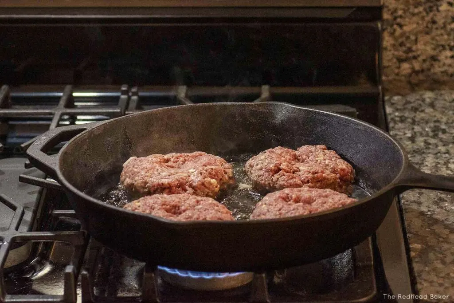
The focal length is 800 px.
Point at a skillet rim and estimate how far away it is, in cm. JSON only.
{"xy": [235, 221], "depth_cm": 61.0}
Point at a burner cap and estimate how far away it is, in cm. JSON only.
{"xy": [205, 279], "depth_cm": 68.2}
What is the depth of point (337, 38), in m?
0.943
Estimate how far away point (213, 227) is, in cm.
61.3
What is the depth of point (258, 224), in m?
0.613
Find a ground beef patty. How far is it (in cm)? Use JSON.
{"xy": [177, 174], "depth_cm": 79.6}
